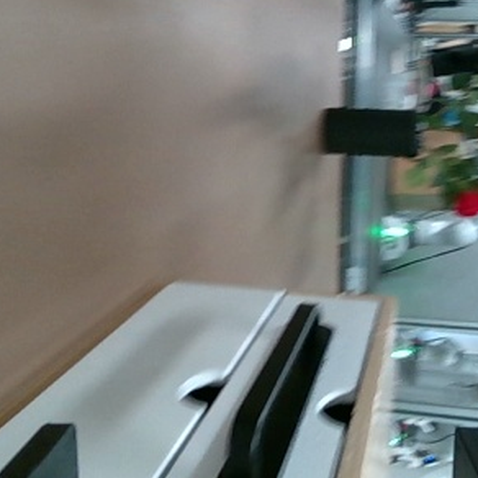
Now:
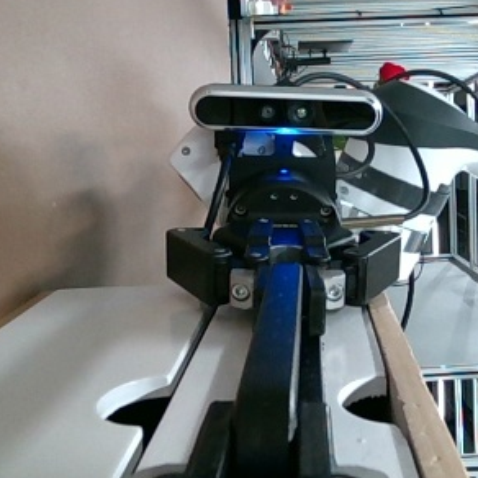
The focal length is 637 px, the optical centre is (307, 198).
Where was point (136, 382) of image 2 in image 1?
[204, 373]
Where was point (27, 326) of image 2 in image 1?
[150, 312]
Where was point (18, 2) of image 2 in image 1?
[155, 76]
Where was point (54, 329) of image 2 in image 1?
[166, 318]
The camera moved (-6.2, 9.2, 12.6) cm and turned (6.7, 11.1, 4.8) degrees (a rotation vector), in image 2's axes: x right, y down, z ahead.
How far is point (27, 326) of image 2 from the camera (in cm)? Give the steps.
Same point in image 1: (150, 312)
Lens distortion: small
Corrected for the turn = (150, 312) rotated by (-6.7, -11.1, -4.8) degrees = (18, 422)
Disparity in y = 422 - 326 = 96 px
Pixels from centre = 422 - 198 = 224 px
Depth = (focal length * move down - pixels from centre * move ahead) / disparity = (637 * 9.2 - 224 * 12.6) / 96 = (5860.4 - 2822.4) / 96 = 3038 / 96 = 31.6 cm
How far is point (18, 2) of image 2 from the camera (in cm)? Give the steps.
Same point in image 1: (155, 76)
Lens distortion: small
Corrected for the turn = (155, 76) rotated by (-6.7, -11.1, -4.8) degrees = (13, 165)
Disparity in y = 165 - 2 = 163 px
Pixels from centre = 165 - 198 = -33 px
Depth = (focal length * move down - pixels from centre * move ahead) / disparity = (637 * 9.2 - (-33) * 12.6) / 163 = (5860.4 - (-415.8)) / 163 = 6276.2 / 163 = 38.5 cm
